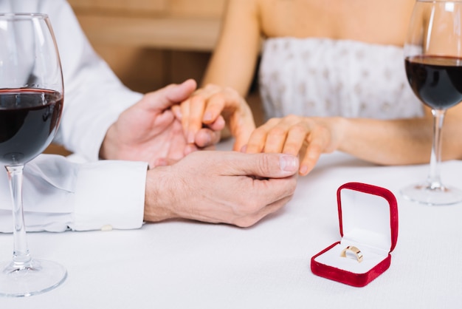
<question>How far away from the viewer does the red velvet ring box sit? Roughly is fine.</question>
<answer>~0.71 m.</answer>
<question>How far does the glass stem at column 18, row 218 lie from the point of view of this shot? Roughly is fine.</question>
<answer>~0.66 m.</answer>
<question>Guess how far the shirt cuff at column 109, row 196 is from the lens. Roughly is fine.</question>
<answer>~0.77 m.</answer>
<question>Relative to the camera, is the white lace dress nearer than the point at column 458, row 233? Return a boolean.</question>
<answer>False</answer>
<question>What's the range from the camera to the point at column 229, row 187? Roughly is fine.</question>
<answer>~0.76 m.</answer>
